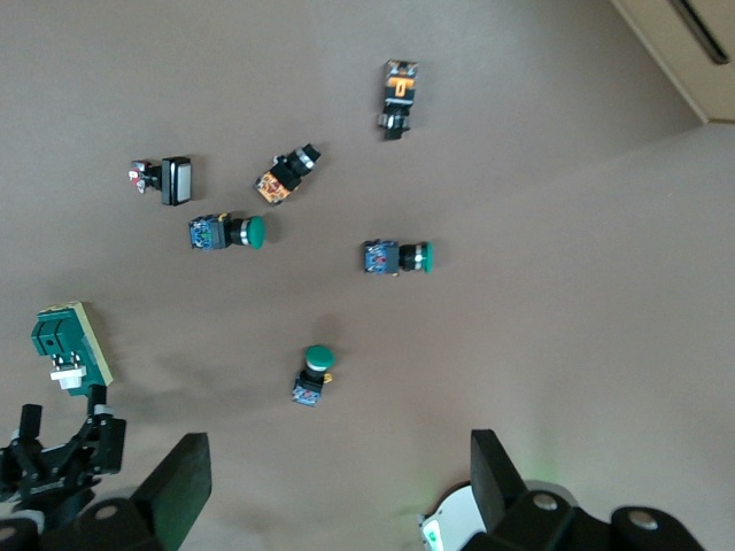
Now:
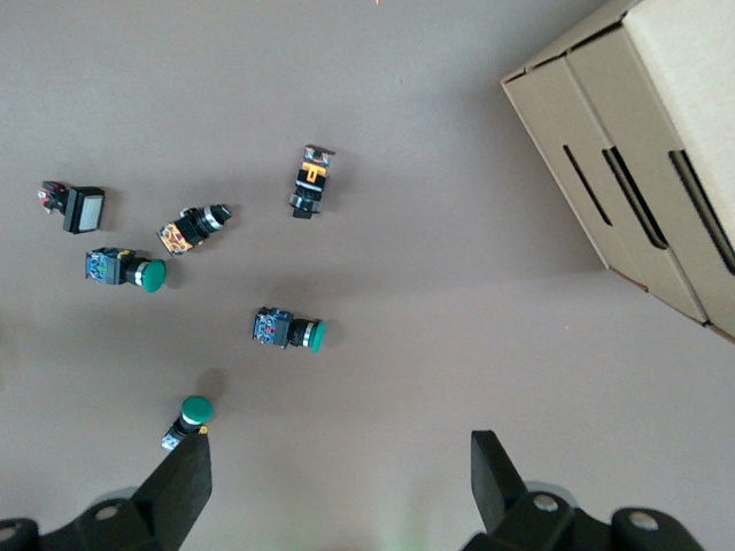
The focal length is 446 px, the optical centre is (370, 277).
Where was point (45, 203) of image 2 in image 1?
[137, 183]
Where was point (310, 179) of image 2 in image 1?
[399, 94]
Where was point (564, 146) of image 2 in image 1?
out of view
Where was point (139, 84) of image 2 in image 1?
[205, 38]
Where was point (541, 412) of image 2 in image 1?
[654, 286]
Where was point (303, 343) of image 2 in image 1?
[415, 267]
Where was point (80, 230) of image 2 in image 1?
[179, 201]
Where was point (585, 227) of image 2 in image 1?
[678, 84]
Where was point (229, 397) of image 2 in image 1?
[347, 339]
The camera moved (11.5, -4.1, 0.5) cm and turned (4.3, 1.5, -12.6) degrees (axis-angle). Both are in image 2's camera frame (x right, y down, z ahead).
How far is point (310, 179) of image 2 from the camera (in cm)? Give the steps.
In image 1: (399, 94)
Lens distortion: small
Without the rotation = (399, 94) rotated by (-4.3, -1.5, 12.6) degrees = (421, 141)
Disparity in x = 421 - 310 = 111 px
Pixels from centre = 421 - 370 = 51 px
Depth = (focal length * move right - pixels from centre * move ahead) / disparity = (446 * 11.5 - 51 * 0.5) / 111 = (5129 - 25.5) / 111 = 5103.5 / 111 = 46.0 cm
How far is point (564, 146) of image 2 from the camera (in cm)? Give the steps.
In image 1: out of view, so can't triangulate
Depth ~ 39.2 cm
